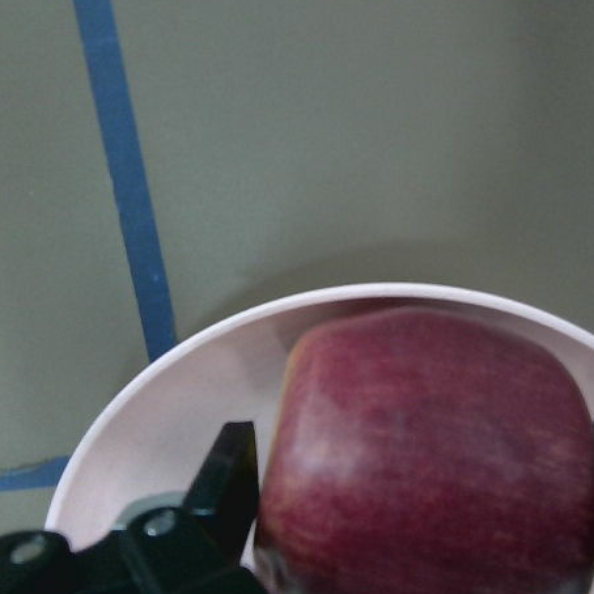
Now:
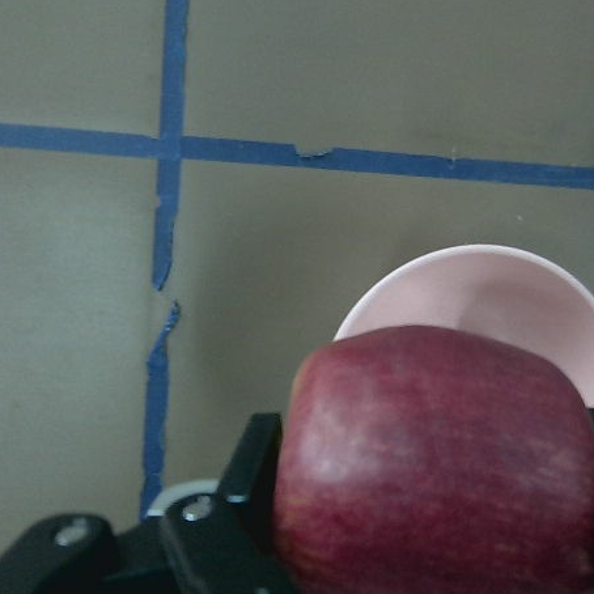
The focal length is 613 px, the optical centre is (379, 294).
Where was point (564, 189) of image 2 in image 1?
out of view
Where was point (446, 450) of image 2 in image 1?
moved
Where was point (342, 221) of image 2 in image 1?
out of view
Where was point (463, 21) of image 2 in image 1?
out of view
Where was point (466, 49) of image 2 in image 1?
out of view
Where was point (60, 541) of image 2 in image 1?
on the gripper
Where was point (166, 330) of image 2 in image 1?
out of view
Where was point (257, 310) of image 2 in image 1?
out of view
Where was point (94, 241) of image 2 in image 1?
out of view
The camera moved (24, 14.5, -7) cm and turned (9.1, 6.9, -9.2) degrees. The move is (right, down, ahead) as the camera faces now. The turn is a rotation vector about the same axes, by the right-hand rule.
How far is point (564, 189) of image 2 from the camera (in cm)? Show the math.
Same point in image 1: out of view, so can't triangulate
Depth ~ 28.6 cm
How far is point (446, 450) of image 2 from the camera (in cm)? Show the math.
Same point in image 1: it moved, so can't triangulate
Depth ~ 11.2 cm
